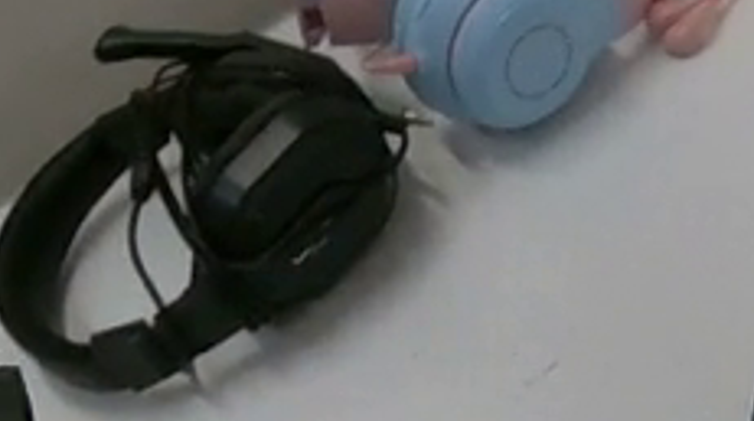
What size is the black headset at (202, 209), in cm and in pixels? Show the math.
Physical size ≈ 16.0 cm
Endpoints: (108, 390), (287, 46)
Apparent size = √((287 − 108)² + (390 − 46)²) = 388 px
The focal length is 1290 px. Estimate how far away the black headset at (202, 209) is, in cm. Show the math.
Depth = focal length × physical size / apparent size = 1290 × 16.0 / 388 = 53.2 cm
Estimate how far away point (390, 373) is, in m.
0.490
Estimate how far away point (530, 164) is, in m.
0.545
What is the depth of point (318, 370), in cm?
50.4
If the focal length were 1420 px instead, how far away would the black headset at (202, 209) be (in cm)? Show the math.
Depth = focal length × physical size / apparent size = 1420 × 16.0 / 388 = 58.6 cm
